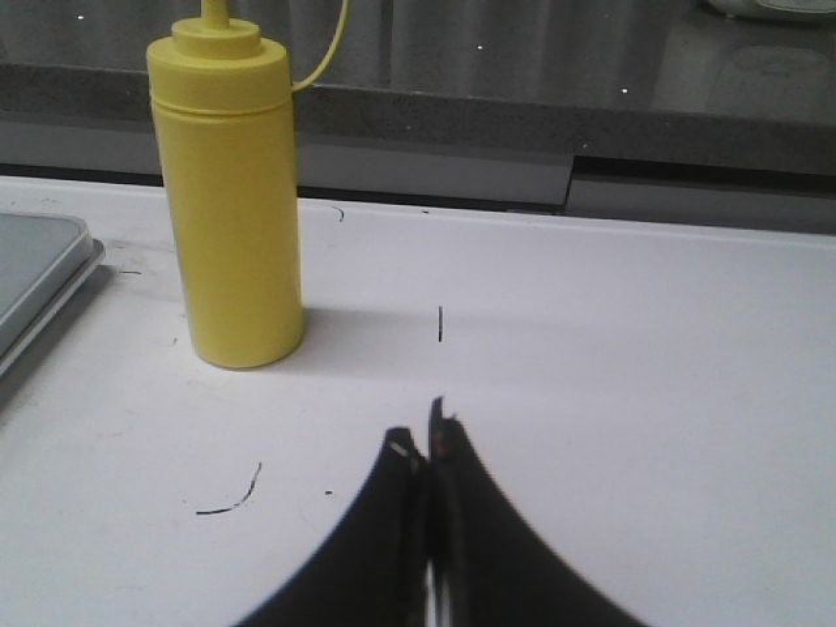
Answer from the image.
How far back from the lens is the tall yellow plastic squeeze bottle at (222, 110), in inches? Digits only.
10.7

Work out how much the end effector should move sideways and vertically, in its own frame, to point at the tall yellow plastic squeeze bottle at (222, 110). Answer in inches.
left by 3.3, up by 1.9

